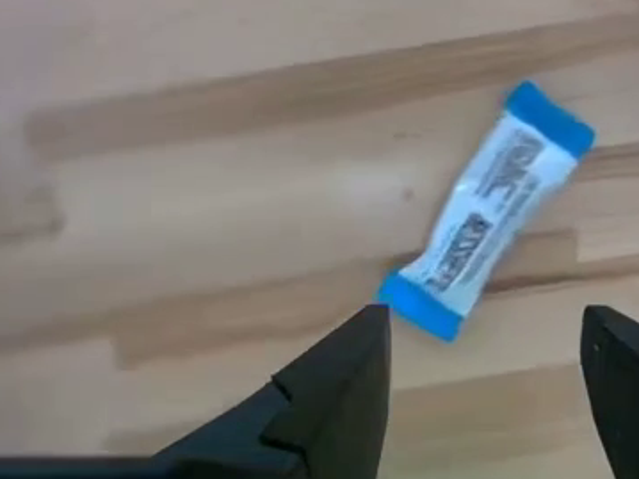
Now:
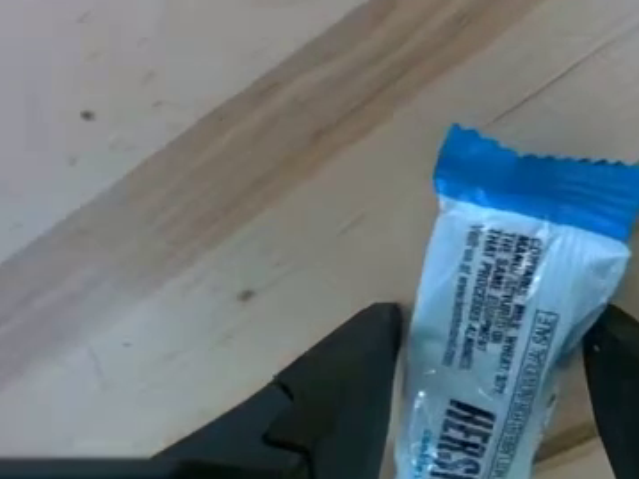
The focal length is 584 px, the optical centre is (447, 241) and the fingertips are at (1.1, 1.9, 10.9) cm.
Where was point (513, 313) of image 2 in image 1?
[520, 173]
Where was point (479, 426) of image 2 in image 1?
[481, 230]
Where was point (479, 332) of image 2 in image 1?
[500, 179]
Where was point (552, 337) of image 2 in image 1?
[534, 189]
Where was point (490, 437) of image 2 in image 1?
[484, 237]
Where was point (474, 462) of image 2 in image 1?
[469, 251]
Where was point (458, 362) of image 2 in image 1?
[483, 193]
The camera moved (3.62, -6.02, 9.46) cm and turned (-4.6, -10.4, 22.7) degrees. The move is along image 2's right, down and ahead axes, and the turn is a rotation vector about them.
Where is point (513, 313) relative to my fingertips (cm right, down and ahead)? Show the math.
Same point in image 1: (520, 173)
Lens distortion: small
Corrected for the turn = (520, 173) rotated by (4.6, 10.4, -22.7) degrees = (587, 77)
Disparity in y = 77 − 313 = -236 px
Pixels from centre = 77 − 241 = -164 px
Depth = (focal length × move down − pixels from centre × move ahead) / disparity = (584 × (-6.02) − (-164) × 9.46) / (-236) = (-3515.68 − (-1551.44)) / (-236) = -1964.24 / (-236) = 8.3 cm
Right of the camera = (x − centre x) × depth / focal length = (513 − 447) × 8.3 / 584 = 0.9 cm
Down from the camera = (y − centre y) × depth / focal length = (313 − 241) × 8.3 / 584 = 1.0 cm
Offset = (right, down, depth) − fingertips = (0.9, 1.0, 8.3) − (1.1, 1.9, 10.9) = (-0.2, -0.9, -2.6) cm
Is that point where the fingertips would close? maybe
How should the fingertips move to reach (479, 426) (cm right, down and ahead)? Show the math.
Same point in image 1: (481, 230)
Lens distortion: small
Corrected for the turn = (481, 230) rotated by (4.6, 10.4, -22.7) degrees = (571, 149)
Disparity in y = 149 − 426 = -277 px
Pixels from centre = 149 − 241 = -92 px
Depth = (focal length × move down − pixels from centre × move ahead) / disparity = (584 × (-6.02) − (-92) × 9.46) / (-277) = (-3515.68 − (-870.32)) / (-277) = -2645.36 / (-277) = 9.6 cm
Right of the camera = (x − centre x) × depth / focal length = (479 − 447) × 9.6 / 584 = 0.5 cm
Down from the camera = (y − centre y) × depth / focal length = (426 − 241) × 9.6 / 584 = 3.0 cm
Offset = (right, down, depth) − fingertips = (0.5, 3.0, 9.6) − (1.1, 1.9, 10.9) = (-0.6, 1.1, -1.3) cm
Is that point where the fingertips would close? yes
